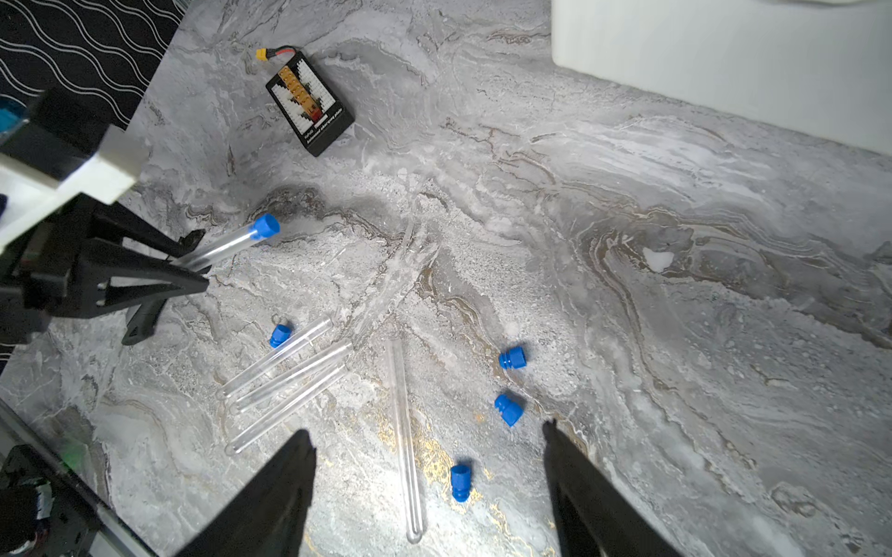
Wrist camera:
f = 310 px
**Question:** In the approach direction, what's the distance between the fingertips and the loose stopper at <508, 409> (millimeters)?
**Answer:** 111 mm.

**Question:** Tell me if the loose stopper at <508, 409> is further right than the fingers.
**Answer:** Yep.

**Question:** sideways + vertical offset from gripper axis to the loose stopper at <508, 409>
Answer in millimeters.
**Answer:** 58 mm to the right, 110 mm down.

